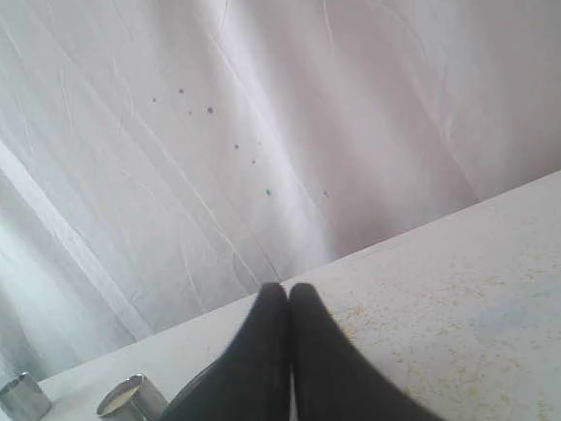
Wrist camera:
(1) How far does the point at (335,297) lie from the point of view of this shot?
A. 1336mm B. 690mm
Solution: B. 690mm
(2) How far is the point at (329,374) from where the picture was taken?
A. 126mm B. 331mm C. 204mm D. 78mm
Solution: D. 78mm
(3) From this vantage point, how far off is the point at (298,136)?
A. 387mm B. 804mm C. 186mm D. 1668mm
Solution: B. 804mm
(4) whats closer to the camera the point at (202,128) or the point at (71,267)
A. the point at (202,128) B. the point at (71,267)
Solution: A. the point at (202,128)
